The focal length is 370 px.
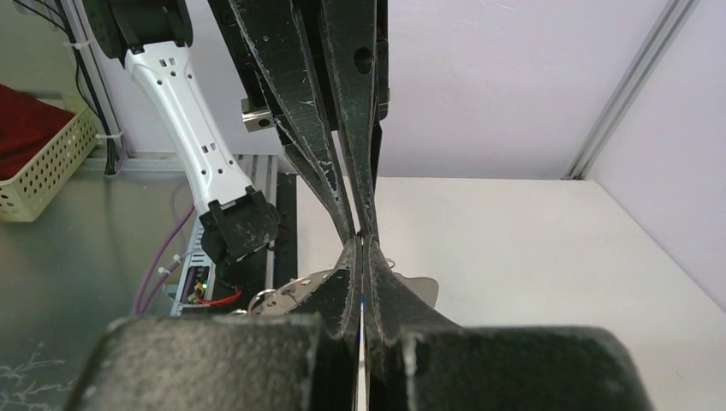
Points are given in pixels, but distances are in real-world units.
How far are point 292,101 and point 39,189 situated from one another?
0.637 meters

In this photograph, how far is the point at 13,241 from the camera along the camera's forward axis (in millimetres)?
530

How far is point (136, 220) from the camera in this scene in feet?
1.948

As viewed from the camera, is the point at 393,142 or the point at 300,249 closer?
the point at 300,249

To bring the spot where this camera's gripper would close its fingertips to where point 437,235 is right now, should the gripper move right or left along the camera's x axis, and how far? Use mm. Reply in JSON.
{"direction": "right", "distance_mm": 131}

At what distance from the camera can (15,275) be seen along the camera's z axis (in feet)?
1.608

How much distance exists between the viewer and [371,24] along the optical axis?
0.445 feet

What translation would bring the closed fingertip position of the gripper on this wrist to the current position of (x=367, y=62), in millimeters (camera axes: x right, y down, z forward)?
(2, -72, -7)

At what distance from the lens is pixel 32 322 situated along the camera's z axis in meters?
0.446

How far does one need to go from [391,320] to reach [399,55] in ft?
2.225

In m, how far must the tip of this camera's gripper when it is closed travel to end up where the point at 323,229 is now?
0.496

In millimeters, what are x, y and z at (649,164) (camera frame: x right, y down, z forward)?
(584, -84, 753)

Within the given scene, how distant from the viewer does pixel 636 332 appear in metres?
0.560

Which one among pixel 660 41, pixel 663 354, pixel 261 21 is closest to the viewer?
pixel 261 21

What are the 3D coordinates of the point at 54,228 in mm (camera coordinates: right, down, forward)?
(-477, 35, 558)

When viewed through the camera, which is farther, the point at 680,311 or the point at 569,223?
the point at 569,223

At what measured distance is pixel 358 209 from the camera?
0.154 meters

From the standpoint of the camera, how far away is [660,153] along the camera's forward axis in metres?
0.729

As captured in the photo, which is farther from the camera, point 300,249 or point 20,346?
point 300,249

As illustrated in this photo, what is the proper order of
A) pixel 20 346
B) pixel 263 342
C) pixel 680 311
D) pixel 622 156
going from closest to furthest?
pixel 263 342
pixel 20 346
pixel 680 311
pixel 622 156

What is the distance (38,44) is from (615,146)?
113.9cm

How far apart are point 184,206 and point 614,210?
868mm

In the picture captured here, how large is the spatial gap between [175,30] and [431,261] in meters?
0.482

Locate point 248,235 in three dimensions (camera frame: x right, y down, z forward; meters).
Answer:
(-0.141, 0.036, 0.442)

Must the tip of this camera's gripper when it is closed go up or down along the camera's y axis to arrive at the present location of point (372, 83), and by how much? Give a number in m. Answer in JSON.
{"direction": "up", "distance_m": 0.065}

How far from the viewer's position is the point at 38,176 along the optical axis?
22.02 inches

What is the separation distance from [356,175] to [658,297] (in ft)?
2.323
